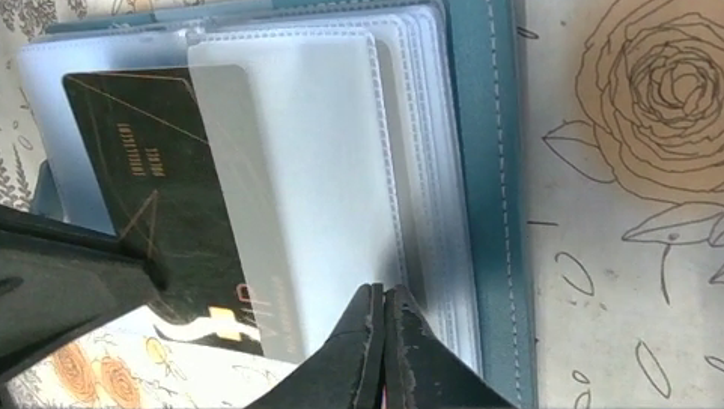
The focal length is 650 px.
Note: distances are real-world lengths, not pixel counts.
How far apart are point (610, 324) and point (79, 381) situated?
25.8 cm

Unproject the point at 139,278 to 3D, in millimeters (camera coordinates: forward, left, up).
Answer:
(186, 63, -21)

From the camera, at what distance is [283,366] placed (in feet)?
0.634

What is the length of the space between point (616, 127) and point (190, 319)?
0.443 ft

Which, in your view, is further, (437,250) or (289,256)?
(289,256)

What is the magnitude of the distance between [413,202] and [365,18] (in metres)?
0.038

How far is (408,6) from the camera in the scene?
0.125 meters

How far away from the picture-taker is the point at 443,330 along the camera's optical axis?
145mm

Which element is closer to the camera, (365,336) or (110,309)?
(365,336)

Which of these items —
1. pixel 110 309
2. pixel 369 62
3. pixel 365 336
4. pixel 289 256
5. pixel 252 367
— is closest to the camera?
pixel 365 336

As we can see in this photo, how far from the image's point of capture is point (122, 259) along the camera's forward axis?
185mm

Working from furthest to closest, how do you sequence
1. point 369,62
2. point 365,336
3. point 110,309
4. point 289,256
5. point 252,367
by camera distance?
point 252,367
point 110,309
point 289,256
point 369,62
point 365,336

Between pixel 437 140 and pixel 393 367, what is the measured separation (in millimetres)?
51

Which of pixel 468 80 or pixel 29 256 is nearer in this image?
pixel 468 80

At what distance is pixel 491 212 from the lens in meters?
0.133

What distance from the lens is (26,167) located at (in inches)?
10.58

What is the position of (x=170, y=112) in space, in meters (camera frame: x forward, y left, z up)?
(0.162, 0.047, 0.023)

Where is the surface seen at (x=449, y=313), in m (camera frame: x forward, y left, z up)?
(0.143, -0.019, -0.024)

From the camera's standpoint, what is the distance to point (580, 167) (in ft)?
0.413

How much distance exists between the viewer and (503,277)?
137mm

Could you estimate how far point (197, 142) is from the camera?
0.161 metres

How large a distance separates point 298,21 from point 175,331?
11.2 cm

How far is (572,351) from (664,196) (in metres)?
0.041
